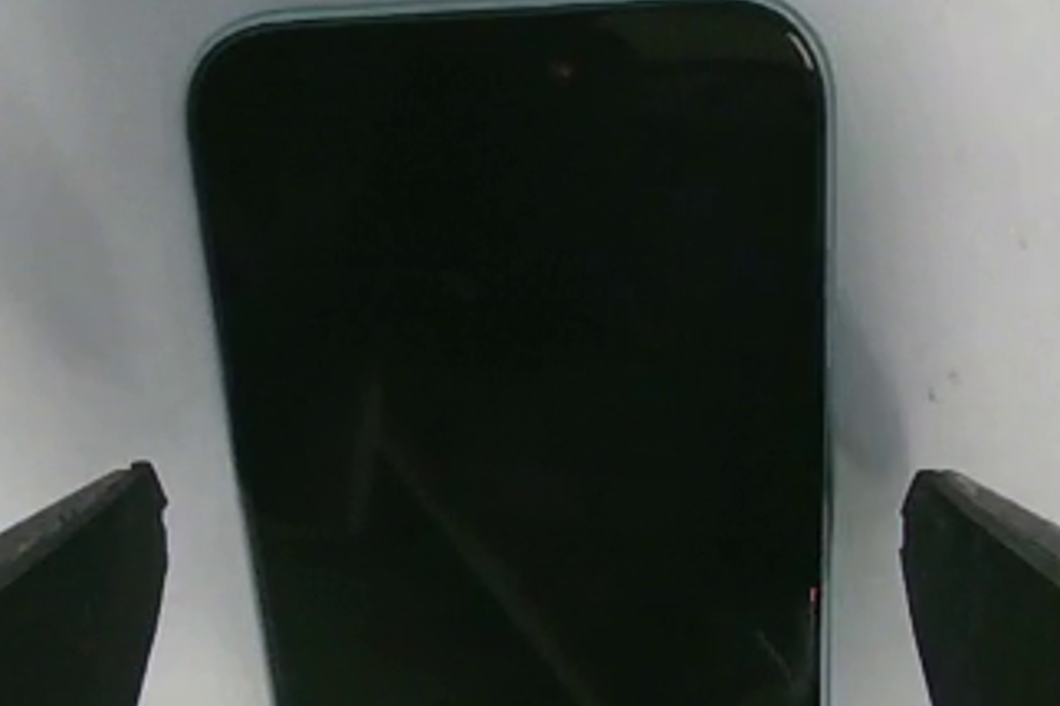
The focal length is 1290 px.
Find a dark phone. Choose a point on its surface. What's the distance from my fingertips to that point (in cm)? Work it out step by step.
Where the fingertips would meet: at (532, 506), depth ≈ 14.9 cm
Dark phone: at (516, 244), depth ≈ 14.7 cm
Forward = object depth - fingertip depth = 14.7 - 14.9 = -0.2 cm
Right of the fingertips ≈ -0.2 cm
Down from the fingertips ≈ -3.0 cm
Distance = sqrt(forward^2 + right^2 + down^2) = sqrt((-0.2)^2 + (-0.2)^2 + (-3.0)^2) = 3.0 cm
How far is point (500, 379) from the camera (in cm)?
15.3
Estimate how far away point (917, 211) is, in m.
0.146
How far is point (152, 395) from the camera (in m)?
0.163
